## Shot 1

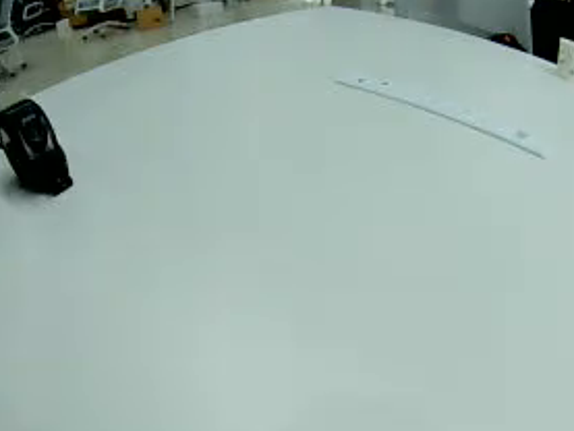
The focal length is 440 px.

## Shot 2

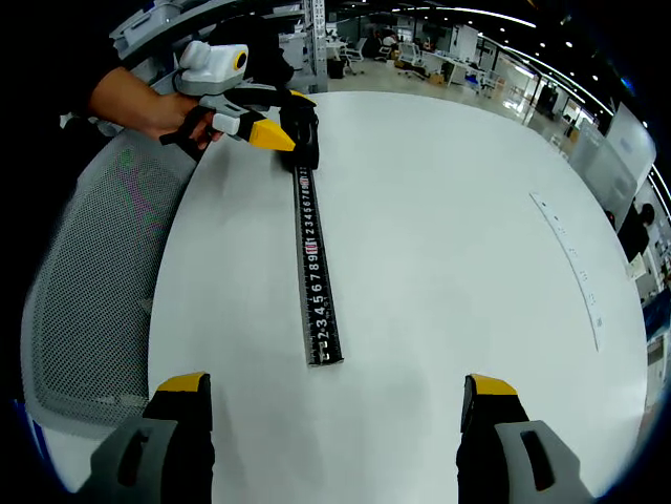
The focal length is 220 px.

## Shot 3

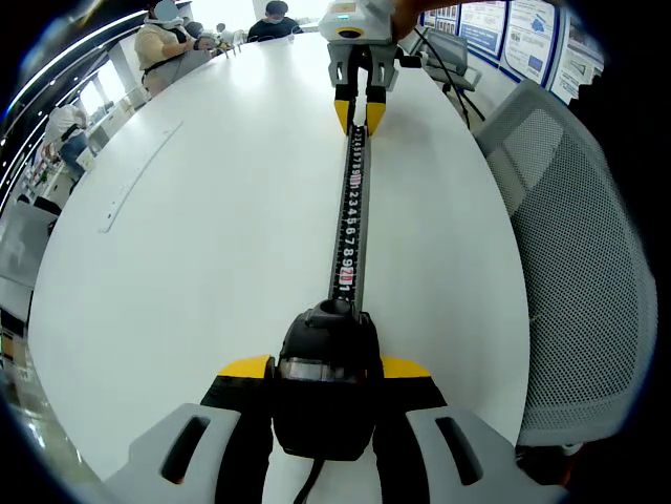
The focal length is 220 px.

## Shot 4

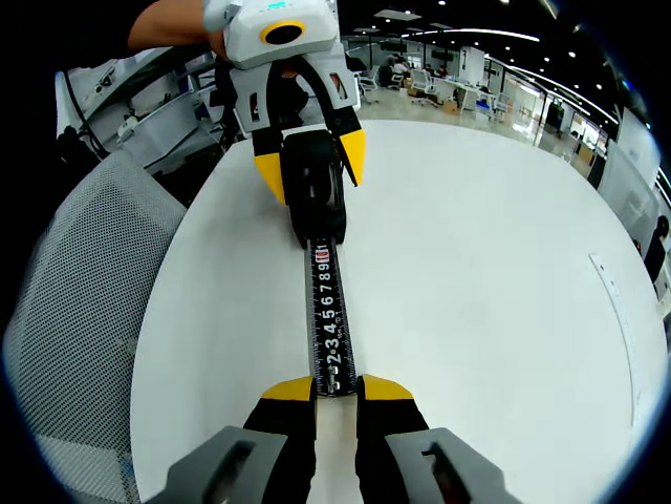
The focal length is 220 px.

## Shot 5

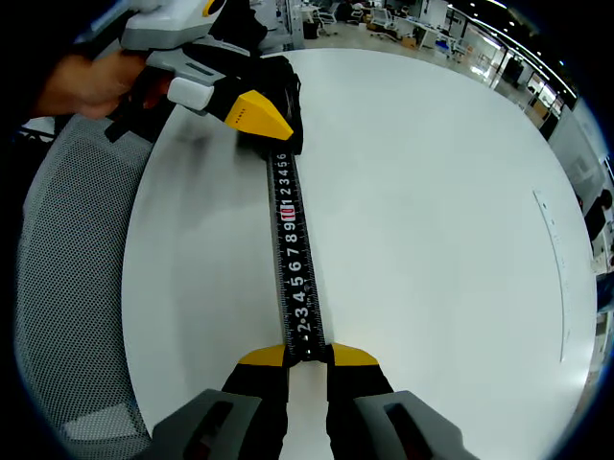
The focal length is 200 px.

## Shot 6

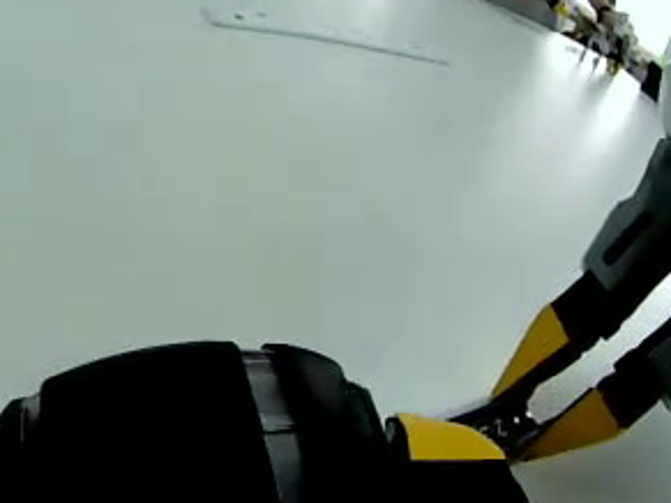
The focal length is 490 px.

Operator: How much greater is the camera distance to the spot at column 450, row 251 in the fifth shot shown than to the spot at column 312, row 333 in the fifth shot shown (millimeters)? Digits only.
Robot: 32
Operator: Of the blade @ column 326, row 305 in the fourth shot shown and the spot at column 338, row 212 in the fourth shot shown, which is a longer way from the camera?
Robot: spot at column 338, row 212 in the fourth shot shown
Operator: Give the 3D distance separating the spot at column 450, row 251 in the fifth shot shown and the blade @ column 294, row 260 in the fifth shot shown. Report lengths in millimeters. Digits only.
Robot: 127
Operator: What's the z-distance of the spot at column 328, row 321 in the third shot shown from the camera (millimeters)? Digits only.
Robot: 91
